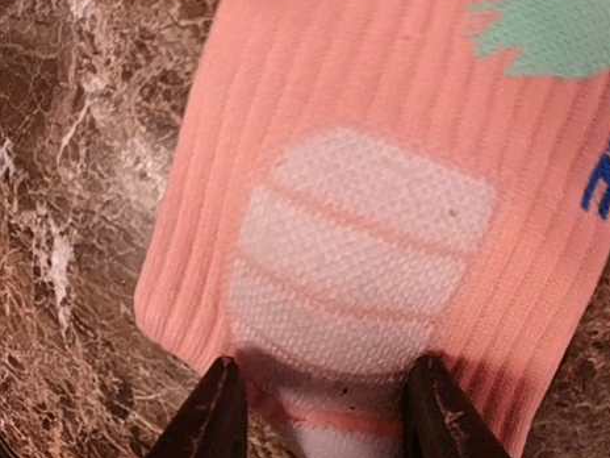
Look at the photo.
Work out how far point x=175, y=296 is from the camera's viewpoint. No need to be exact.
Roughly 10 cm from the viewpoint.

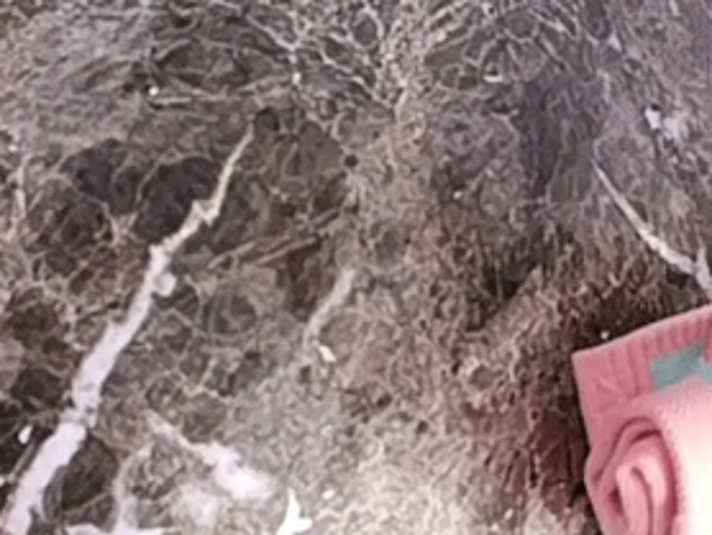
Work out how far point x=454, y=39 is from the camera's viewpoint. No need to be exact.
Roughly 21 cm from the viewpoint.

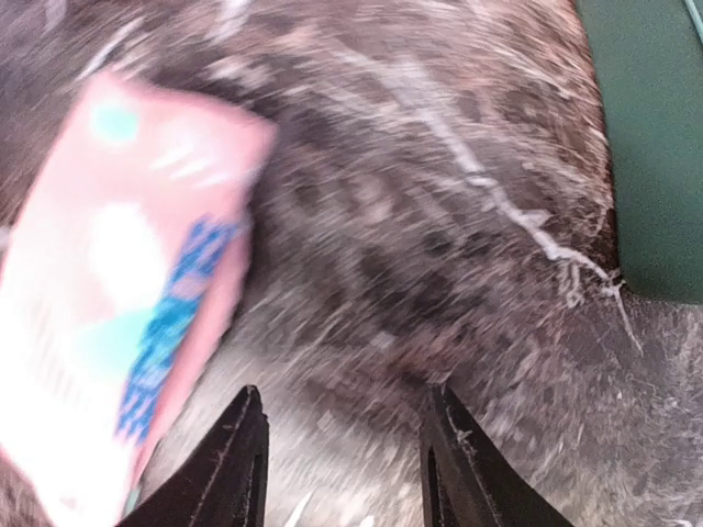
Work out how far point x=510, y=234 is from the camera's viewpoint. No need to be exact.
Roughly 15 cm from the viewpoint.

